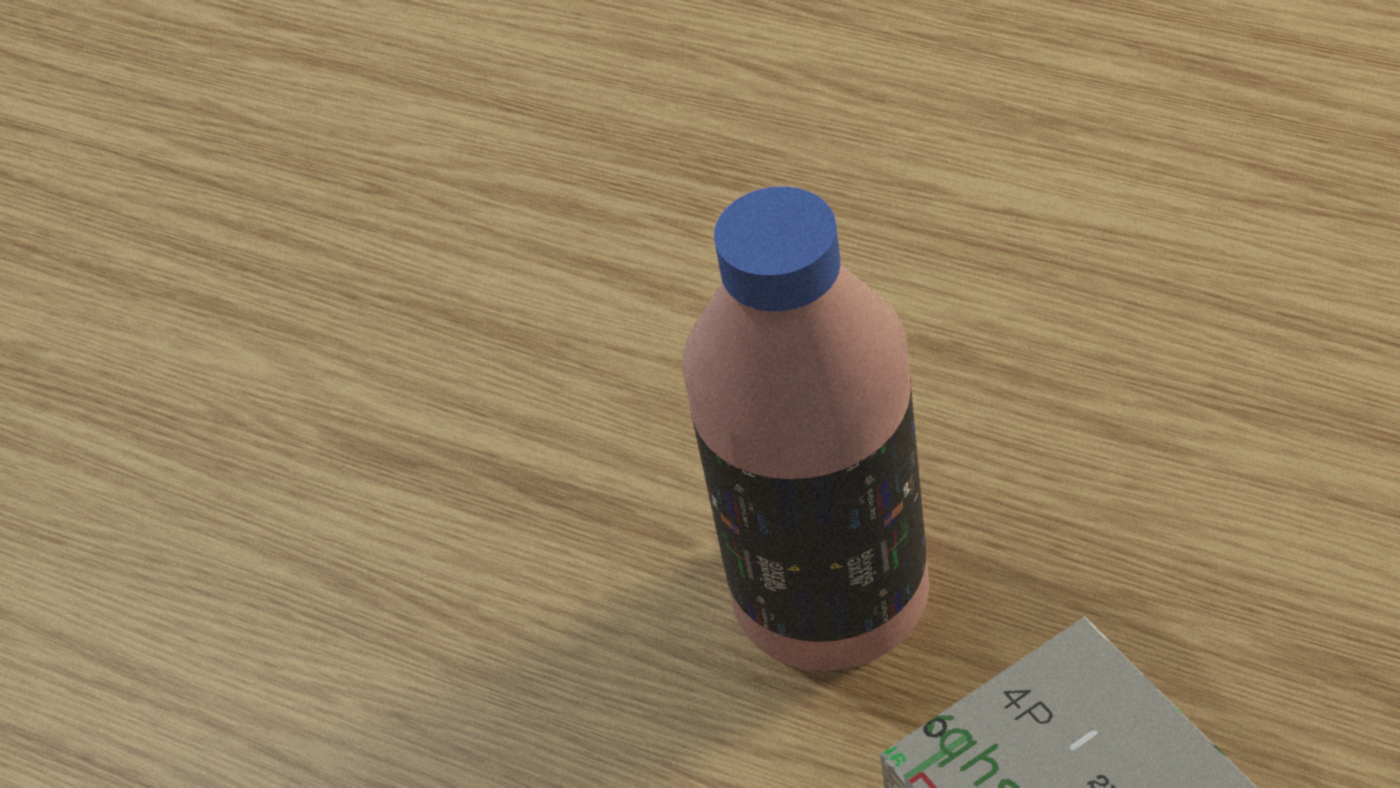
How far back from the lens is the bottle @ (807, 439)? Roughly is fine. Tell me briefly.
Around 55 cm.

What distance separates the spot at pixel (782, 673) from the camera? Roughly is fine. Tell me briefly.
Its depth is about 63 cm.

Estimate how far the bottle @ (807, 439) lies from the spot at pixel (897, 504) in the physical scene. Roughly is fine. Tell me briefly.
Just about 5 cm.

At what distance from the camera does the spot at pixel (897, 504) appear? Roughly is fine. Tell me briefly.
The camera is 58 cm from the spot at pixel (897, 504).

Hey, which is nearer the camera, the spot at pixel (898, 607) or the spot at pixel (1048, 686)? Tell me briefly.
It's the spot at pixel (1048, 686).

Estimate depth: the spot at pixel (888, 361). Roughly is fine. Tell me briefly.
55 cm from the camera.

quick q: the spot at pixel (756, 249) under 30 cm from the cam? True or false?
False

